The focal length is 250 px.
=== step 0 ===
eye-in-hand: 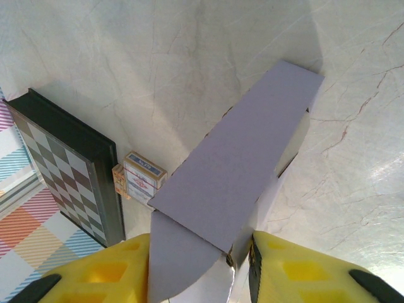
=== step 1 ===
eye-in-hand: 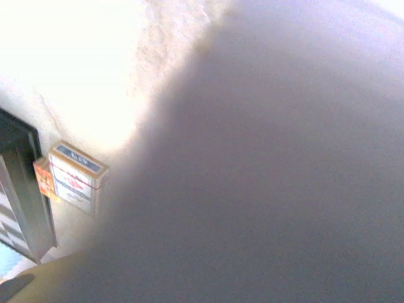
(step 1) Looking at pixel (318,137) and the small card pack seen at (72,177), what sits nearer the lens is pixel (318,137).
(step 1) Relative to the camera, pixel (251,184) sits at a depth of 19 cm.
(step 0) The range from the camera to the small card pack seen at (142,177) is 32 cm.
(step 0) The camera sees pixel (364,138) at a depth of 16 cm.
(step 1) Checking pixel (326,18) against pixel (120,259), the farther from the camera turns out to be pixel (326,18).
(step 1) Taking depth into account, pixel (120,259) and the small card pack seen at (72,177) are 20 cm apart.
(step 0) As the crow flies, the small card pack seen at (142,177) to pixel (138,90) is 12 cm.
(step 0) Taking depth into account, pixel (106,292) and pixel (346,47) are 16 cm apart.
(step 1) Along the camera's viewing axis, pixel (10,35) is 19 cm out.
